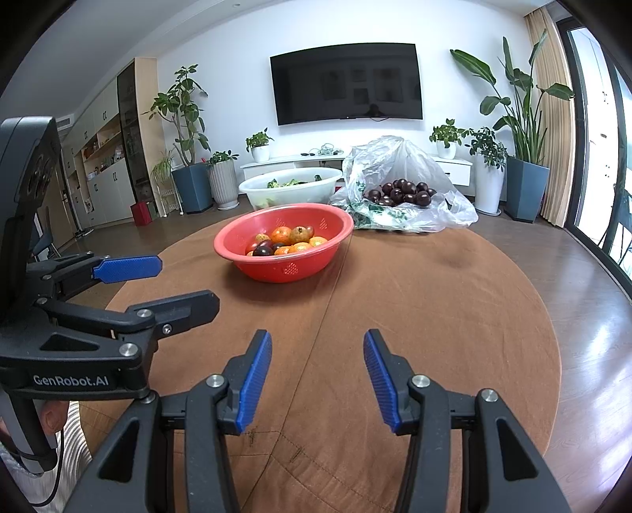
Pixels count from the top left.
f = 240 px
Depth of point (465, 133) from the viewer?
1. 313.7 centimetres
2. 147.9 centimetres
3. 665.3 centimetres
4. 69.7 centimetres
2

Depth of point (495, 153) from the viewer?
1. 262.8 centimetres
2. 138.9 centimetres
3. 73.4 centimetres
2

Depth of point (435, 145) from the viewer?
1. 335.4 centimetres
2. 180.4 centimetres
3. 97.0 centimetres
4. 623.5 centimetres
2

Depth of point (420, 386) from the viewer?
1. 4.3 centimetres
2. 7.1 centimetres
2

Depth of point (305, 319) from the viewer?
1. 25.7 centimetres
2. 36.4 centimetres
1

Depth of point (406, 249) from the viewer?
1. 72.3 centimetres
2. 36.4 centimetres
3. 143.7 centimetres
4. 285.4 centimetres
2

